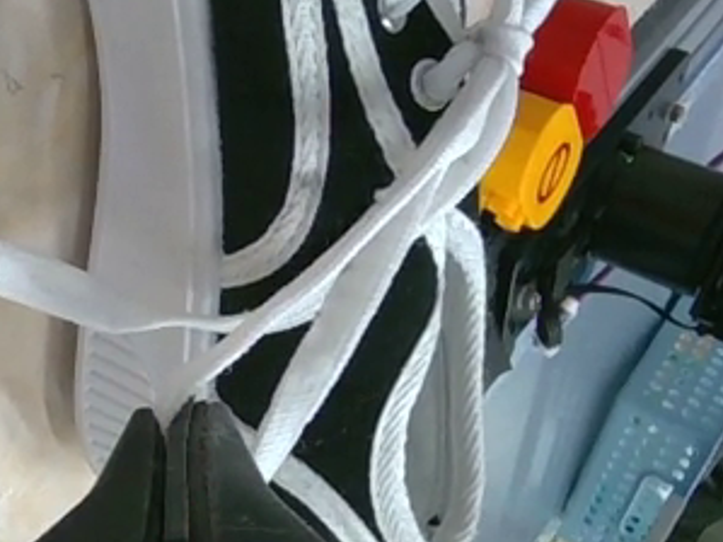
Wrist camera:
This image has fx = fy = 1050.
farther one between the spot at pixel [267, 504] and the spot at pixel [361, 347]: spot at pixel [361, 347]
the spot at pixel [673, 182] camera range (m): 0.534
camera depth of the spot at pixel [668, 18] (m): 0.588
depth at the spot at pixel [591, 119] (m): 0.410
